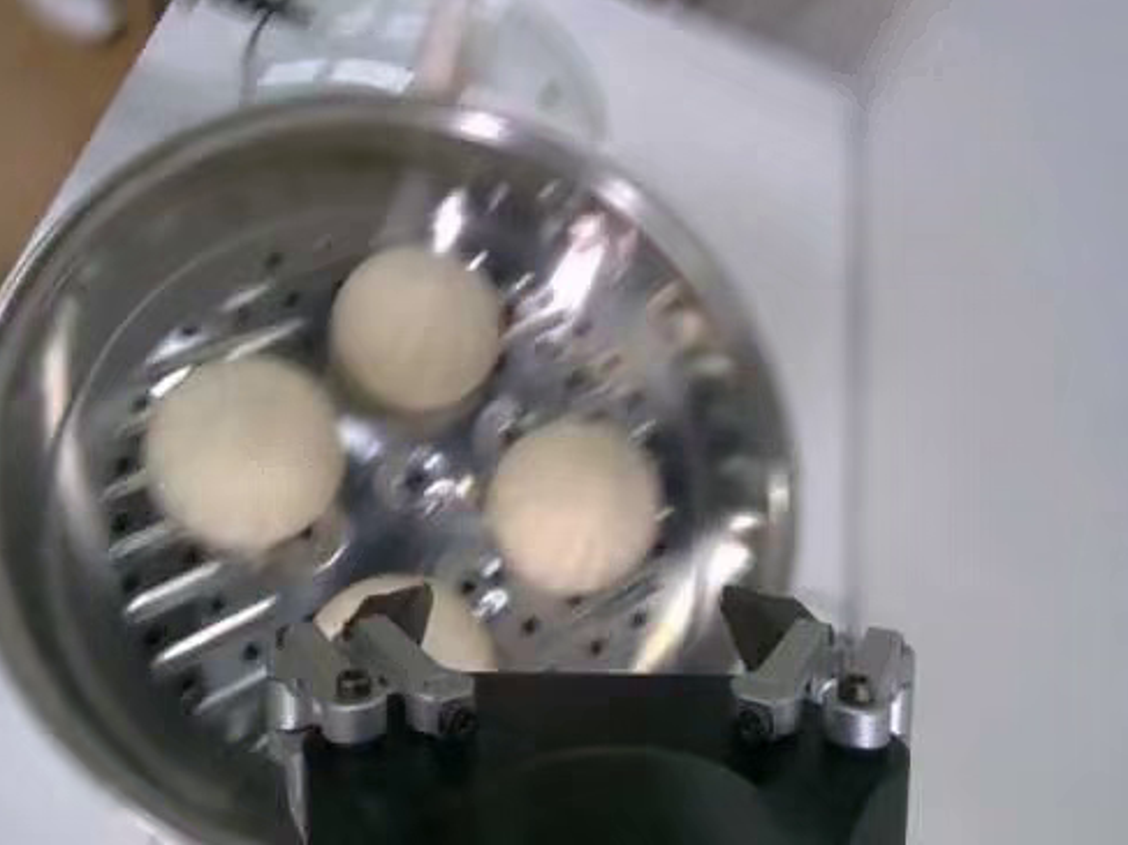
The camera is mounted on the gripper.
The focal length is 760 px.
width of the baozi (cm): 7.7
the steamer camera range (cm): 26.7
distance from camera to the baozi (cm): 30.5
